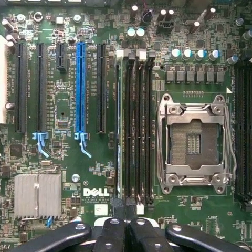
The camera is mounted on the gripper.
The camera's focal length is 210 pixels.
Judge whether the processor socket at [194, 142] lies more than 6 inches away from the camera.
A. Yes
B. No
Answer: A
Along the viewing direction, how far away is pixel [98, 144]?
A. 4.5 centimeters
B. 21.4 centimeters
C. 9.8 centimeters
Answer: B
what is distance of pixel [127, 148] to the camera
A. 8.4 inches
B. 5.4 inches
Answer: A
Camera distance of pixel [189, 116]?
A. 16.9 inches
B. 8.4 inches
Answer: B
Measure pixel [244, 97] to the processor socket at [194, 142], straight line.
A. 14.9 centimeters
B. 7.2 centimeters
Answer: B
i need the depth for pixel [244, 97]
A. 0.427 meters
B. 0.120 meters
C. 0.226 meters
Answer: C
